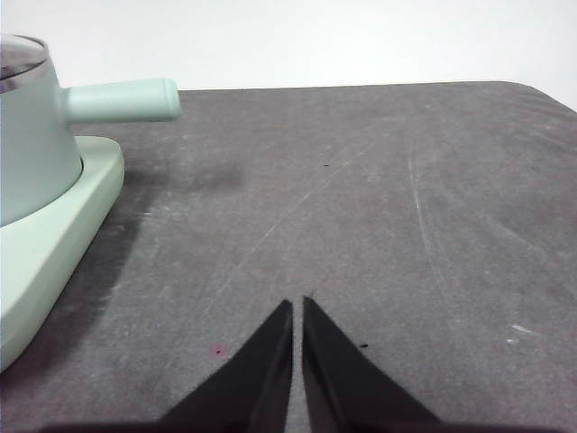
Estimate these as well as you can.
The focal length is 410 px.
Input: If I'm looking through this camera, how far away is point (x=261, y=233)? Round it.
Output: 35 cm or so.
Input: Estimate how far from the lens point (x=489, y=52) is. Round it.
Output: Approximately 68 cm.
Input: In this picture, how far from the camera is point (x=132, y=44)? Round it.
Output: The camera is 64 cm from point (x=132, y=44).
